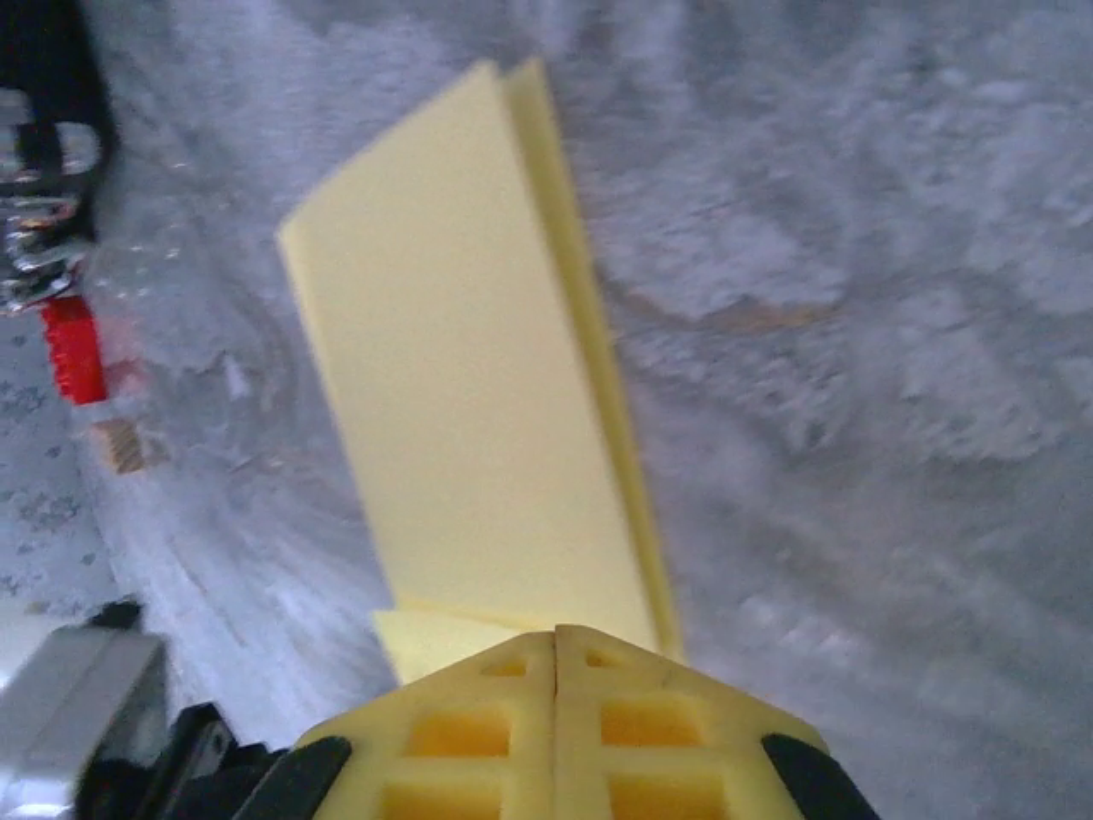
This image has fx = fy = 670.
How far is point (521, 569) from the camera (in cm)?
14.4
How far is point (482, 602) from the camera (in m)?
0.158
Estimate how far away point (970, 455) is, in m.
0.075
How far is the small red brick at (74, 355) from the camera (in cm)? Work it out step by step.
Real span: about 6.9 cm
Endpoints: (64, 298), (84, 404)
Span in pixels = sqrt((84 - 64)^2 + (404 - 298)^2) = 108 px
Depth = focal length * real span / span in pixels = 670 * 6.9 / 108 = 42.8 cm
